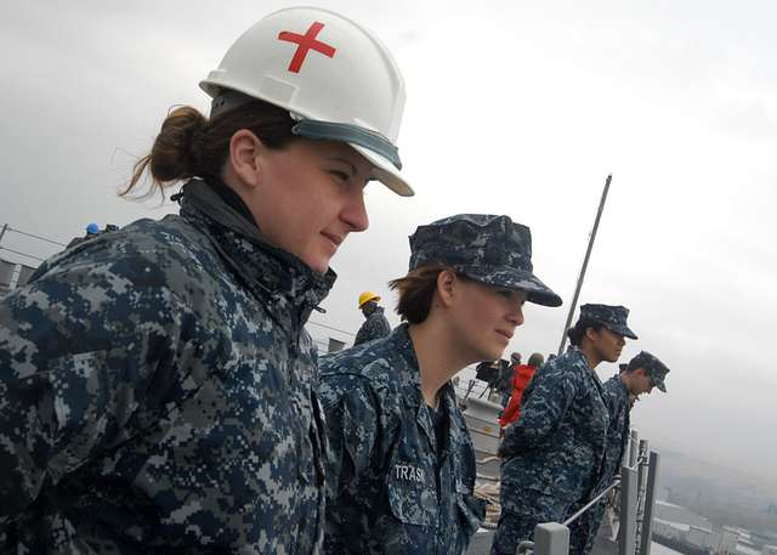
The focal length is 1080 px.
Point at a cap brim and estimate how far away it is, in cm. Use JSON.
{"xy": [516, 283], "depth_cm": 170.4}
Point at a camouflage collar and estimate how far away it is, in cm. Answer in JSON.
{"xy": [253, 249], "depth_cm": 116.7}
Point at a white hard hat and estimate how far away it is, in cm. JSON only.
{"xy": [321, 83], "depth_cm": 124.2}
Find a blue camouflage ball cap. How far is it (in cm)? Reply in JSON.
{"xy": [482, 253], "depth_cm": 174.5}
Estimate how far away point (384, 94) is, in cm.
129.5
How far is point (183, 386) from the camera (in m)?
1.053
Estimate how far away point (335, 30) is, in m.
1.277
